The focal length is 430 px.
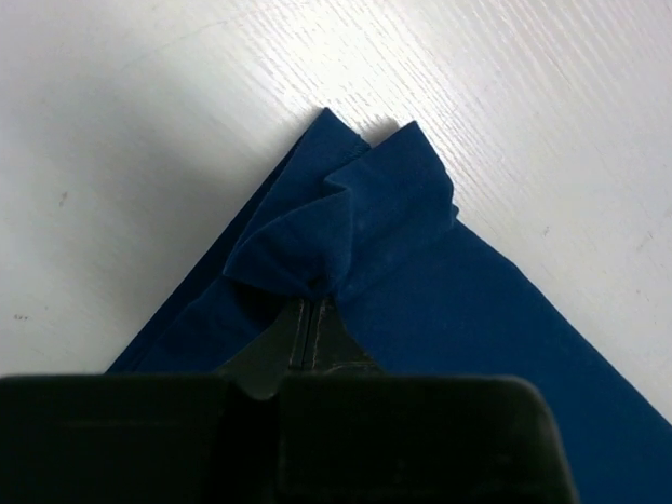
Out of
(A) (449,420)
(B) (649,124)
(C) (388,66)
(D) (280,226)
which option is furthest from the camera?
(B) (649,124)

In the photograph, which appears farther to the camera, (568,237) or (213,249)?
(568,237)

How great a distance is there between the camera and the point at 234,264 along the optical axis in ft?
0.54

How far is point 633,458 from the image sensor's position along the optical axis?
28.4cm

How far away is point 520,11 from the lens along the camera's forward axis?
0.19 metres

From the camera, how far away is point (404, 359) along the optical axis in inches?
9.16

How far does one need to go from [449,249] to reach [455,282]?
1.9 cm

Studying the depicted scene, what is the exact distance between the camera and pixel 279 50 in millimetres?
180

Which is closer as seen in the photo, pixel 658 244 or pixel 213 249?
pixel 213 249

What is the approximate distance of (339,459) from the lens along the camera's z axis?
0.03 metres

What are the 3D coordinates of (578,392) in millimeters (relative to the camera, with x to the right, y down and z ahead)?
(151, 87, 263)

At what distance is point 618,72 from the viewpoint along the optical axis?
208 millimetres

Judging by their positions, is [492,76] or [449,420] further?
[492,76]

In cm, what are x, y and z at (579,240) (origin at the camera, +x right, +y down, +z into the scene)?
(13.4, -0.7, 23.4)

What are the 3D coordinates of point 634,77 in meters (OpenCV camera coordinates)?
(0.148, -0.086, 0.210)

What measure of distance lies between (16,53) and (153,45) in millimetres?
52

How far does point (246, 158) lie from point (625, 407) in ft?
0.92

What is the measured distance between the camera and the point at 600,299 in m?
0.25

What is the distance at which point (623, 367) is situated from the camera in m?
0.27

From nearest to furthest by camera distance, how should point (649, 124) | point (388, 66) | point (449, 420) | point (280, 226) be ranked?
1. point (449, 420)
2. point (280, 226)
3. point (388, 66)
4. point (649, 124)

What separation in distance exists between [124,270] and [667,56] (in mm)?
282

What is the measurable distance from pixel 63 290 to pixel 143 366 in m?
0.05

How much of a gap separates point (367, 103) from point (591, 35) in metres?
0.11
